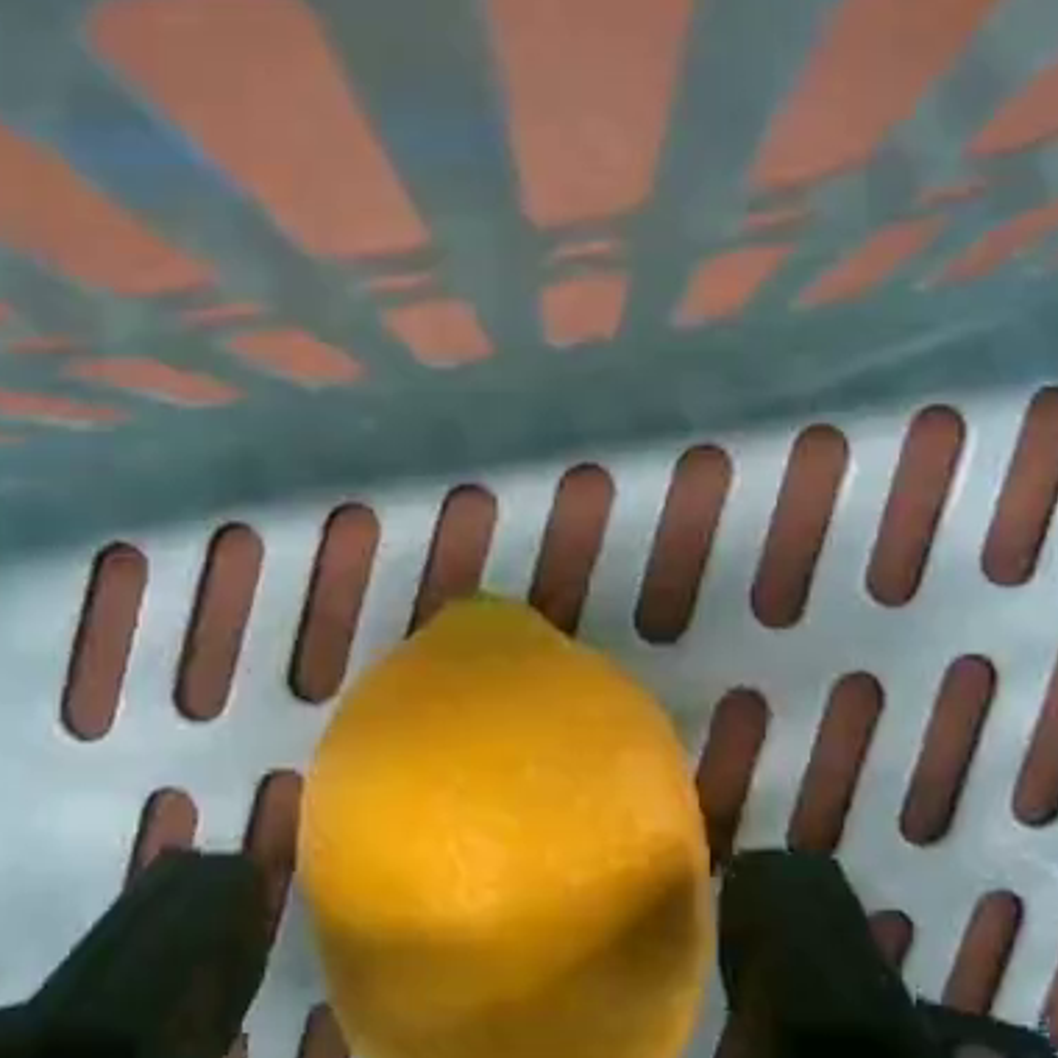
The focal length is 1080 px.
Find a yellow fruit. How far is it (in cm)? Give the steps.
Location: (508, 870)
Opposite edges: (312, 929), (705, 835)
Size in the image = √((705 − 312)² + (929 − 835)²) = 404 px
True size ≈ 6.0 cm
Depth = focal length × true size ÷ size in the image = 1080 × 6.0 ÷ 404 = 16.0 cm
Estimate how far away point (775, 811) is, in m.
0.204
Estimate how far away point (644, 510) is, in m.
0.199
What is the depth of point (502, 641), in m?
0.165
